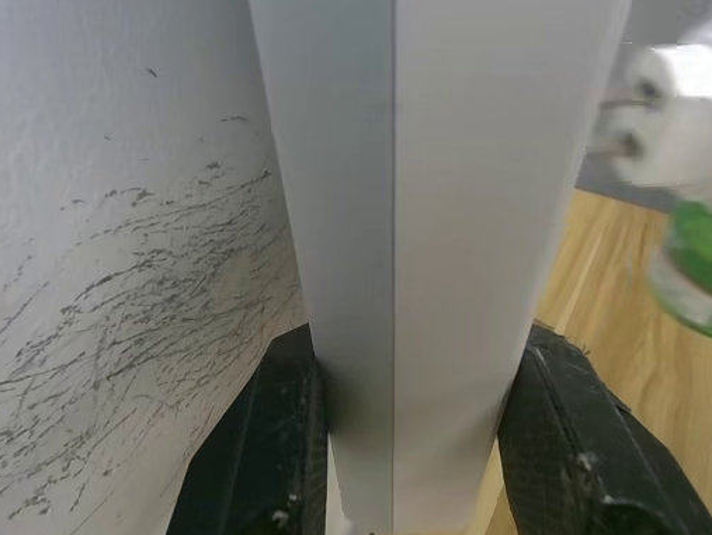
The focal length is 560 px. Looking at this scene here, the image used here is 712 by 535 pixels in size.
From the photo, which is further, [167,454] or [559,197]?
[167,454]

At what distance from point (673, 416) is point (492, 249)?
1.194 ft

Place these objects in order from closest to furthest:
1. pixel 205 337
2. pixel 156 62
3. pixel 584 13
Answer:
1. pixel 584 13
2. pixel 156 62
3. pixel 205 337

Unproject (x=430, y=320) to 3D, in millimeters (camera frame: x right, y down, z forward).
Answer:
(9, 6, 67)

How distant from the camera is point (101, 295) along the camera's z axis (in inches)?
3.39

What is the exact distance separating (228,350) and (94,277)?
0.141 ft

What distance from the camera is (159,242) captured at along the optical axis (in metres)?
0.09

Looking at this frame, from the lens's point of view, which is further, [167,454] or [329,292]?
[167,454]

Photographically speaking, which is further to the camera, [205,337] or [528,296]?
[205,337]

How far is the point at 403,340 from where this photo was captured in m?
0.07

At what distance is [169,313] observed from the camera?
0.333 ft

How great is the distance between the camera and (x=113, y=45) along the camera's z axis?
73mm

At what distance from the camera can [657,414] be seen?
1.161ft

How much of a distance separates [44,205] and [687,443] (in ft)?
1.25

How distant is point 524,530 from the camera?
0.07m

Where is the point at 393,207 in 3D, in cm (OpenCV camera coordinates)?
(0.4, -0.6, 5.9)

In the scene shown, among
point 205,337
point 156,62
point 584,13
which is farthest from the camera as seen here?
point 205,337

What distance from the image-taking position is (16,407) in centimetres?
8.0

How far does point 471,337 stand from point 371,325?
1.3cm

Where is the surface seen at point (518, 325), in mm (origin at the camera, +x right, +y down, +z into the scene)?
(20, 7, 68)

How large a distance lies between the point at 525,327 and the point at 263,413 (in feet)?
0.11

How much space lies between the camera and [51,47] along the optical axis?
0.07m

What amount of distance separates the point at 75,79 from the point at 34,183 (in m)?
0.01
